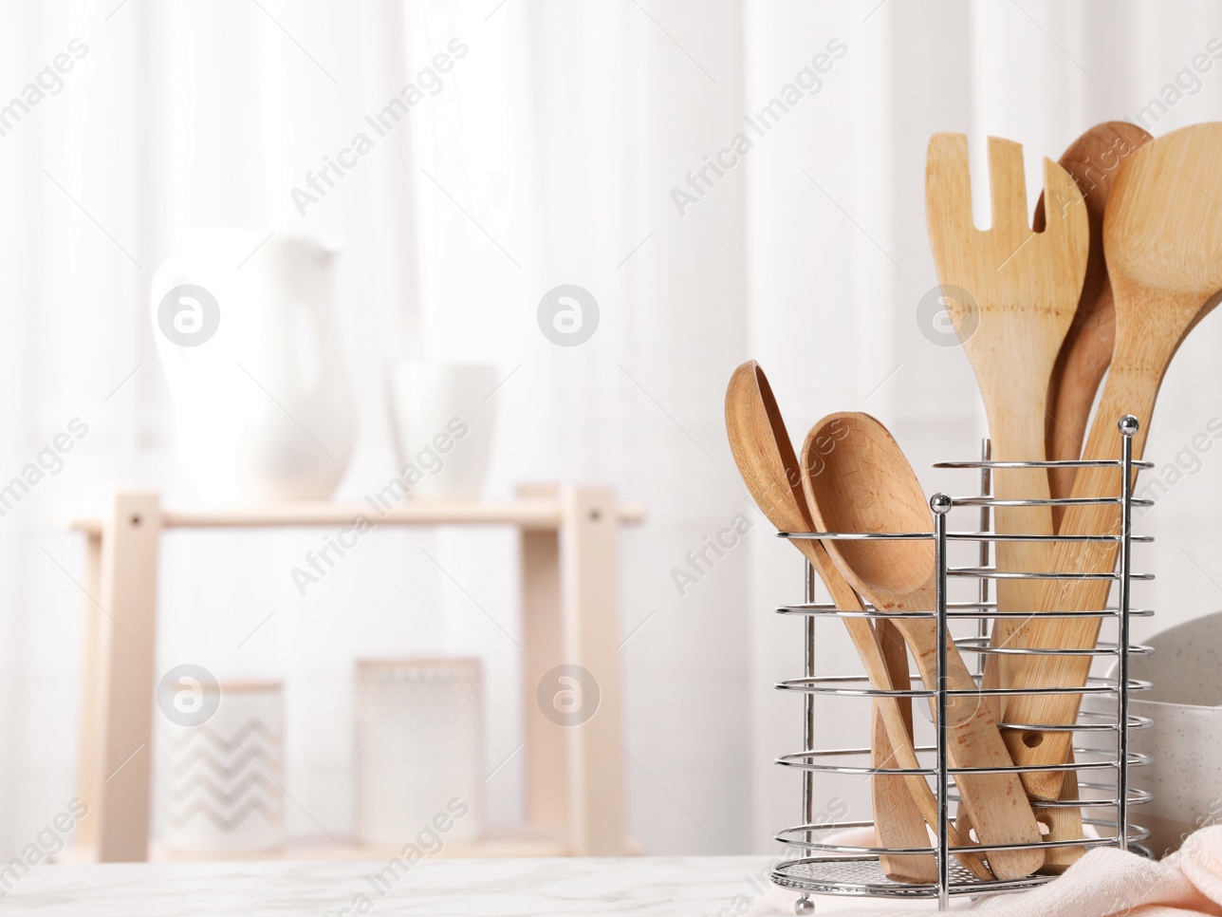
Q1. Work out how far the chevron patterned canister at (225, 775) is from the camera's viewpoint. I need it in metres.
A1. 1.503 m

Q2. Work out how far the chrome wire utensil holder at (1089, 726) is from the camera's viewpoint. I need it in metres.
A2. 0.807 m

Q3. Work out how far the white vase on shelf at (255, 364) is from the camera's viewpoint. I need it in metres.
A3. 1.492 m

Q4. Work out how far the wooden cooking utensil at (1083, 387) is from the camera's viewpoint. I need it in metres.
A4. 0.859 m

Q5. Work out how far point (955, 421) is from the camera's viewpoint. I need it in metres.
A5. 1.919 m

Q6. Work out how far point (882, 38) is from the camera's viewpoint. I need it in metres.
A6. 1.905 m

